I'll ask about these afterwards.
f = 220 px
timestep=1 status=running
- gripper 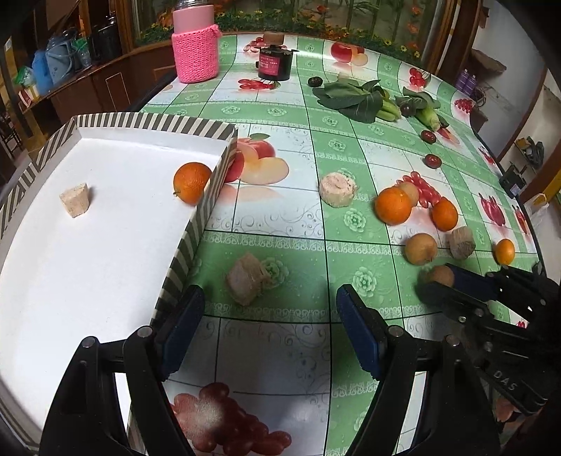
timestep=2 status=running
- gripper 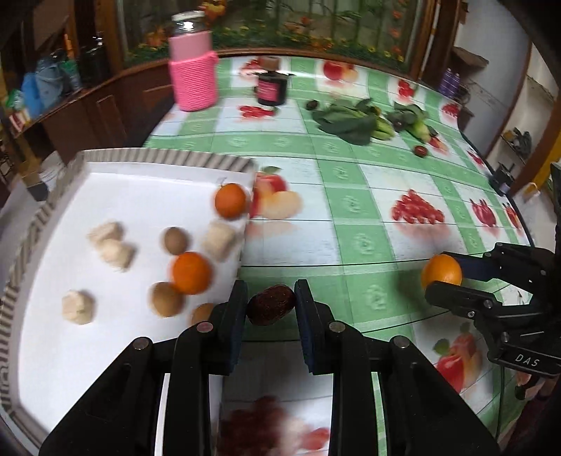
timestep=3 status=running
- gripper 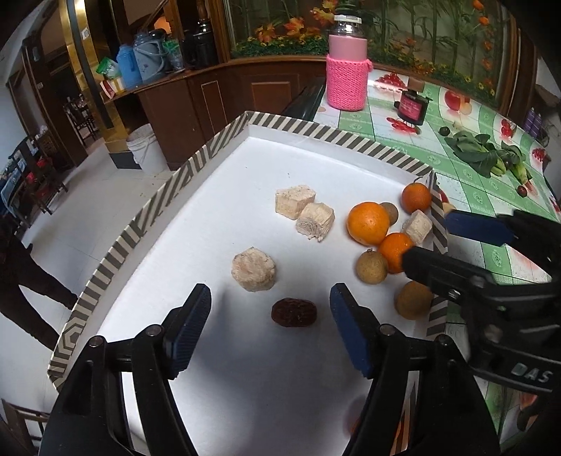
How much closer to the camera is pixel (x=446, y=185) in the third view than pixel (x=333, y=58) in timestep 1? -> 15.1 centimetres
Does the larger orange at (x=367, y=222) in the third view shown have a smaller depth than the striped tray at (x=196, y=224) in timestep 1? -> no
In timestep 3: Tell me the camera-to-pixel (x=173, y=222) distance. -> 17.3 centimetres
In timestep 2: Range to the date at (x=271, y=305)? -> 11.0 centimetres
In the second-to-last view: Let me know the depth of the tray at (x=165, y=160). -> 18.9 centimetres
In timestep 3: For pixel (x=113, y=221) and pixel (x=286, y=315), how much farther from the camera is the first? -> 115.4 centimetres
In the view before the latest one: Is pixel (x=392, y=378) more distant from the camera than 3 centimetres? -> yes
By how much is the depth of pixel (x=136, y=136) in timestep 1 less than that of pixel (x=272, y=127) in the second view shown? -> 11.6 centimetres
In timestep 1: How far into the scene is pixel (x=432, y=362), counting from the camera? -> 5.2 centimetres
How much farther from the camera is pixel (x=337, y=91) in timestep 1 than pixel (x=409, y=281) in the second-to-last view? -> 9.3 centimetres
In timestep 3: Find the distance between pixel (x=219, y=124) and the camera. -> 125.3 centimetres
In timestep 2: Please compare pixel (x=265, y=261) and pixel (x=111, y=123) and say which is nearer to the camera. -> pixel (x=265, y=261)
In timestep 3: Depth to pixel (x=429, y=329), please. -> 10.7 centimetres
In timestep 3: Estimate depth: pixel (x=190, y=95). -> 100.9 centimetres
